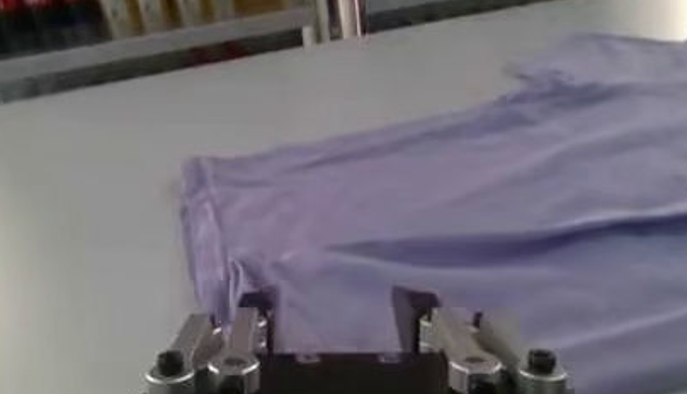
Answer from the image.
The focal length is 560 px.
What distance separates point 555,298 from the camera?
12.0 in.
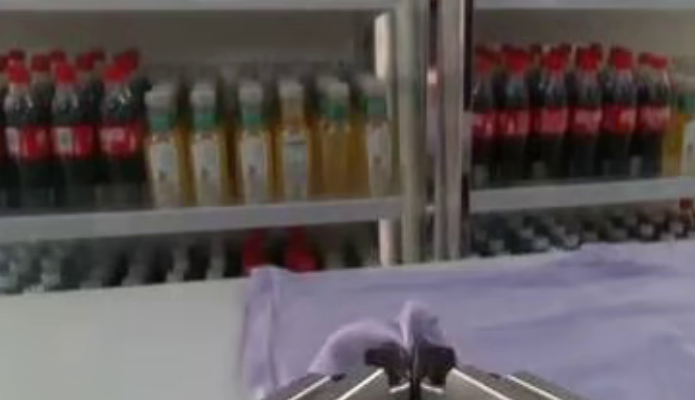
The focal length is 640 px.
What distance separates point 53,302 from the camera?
20.6 in.
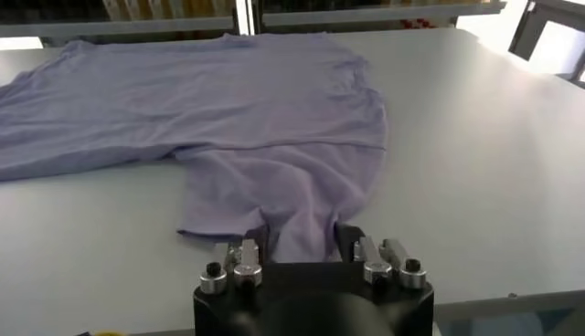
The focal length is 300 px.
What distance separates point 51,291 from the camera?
8.5 in.
